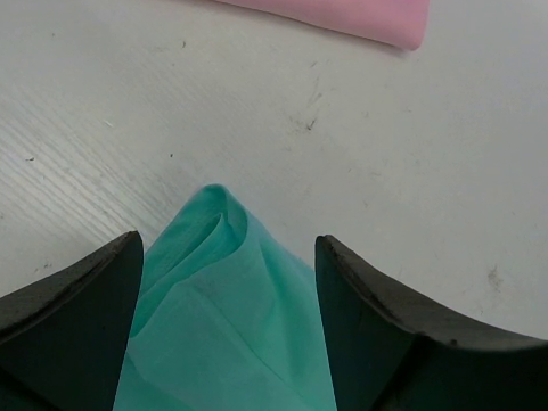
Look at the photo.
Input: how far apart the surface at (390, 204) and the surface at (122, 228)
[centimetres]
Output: 18.3 centimetres
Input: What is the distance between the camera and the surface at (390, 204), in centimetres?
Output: 32.1 centimetres
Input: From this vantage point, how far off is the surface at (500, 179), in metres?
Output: 0.369 metres
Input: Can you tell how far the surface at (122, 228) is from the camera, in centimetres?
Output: 24.4 centimetres
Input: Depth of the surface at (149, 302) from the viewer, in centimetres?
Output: 22.3 centimetres
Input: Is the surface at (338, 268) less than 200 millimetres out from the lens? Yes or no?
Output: Yes
